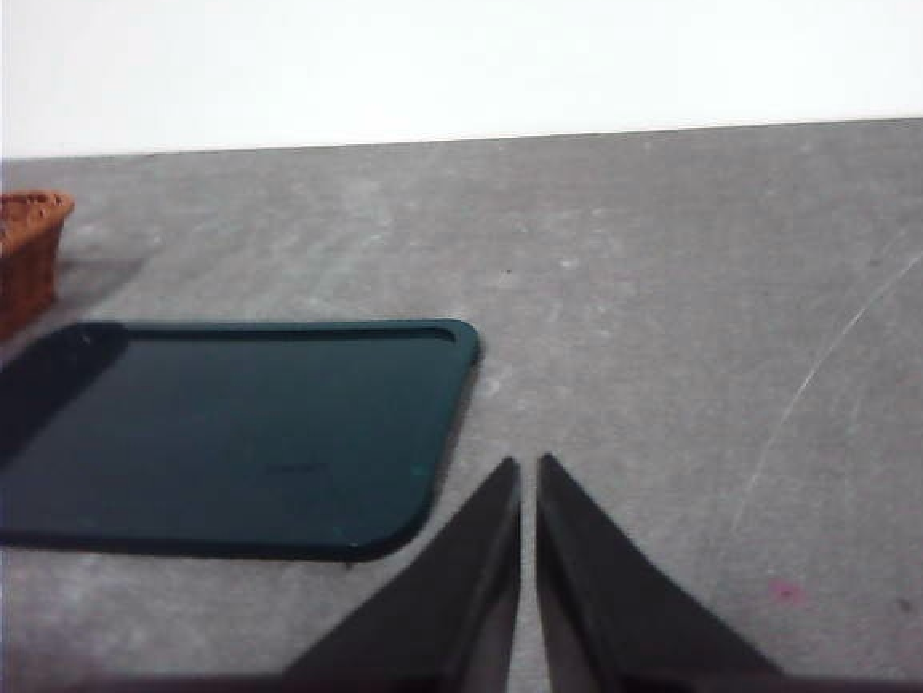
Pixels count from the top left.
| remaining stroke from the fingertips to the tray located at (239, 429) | 20.0cm |
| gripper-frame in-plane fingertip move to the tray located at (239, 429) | Left: 13.8cm and down: 11.0cm |
